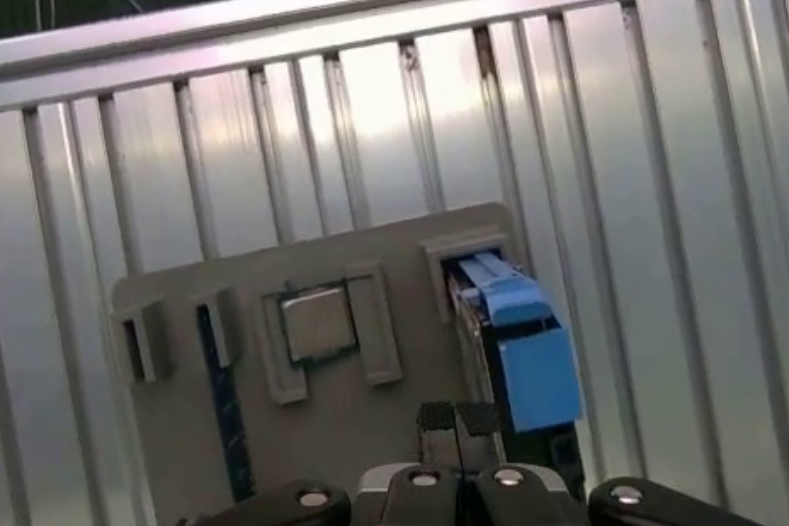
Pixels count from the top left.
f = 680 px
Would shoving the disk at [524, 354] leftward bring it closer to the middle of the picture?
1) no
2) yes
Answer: 2
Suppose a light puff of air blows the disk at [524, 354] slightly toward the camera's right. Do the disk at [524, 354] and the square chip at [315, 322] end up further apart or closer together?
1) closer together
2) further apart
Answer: 2
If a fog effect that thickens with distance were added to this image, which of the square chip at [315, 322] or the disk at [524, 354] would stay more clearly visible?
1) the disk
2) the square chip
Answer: 1
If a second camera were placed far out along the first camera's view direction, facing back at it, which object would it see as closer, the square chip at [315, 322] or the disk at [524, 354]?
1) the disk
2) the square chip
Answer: 2
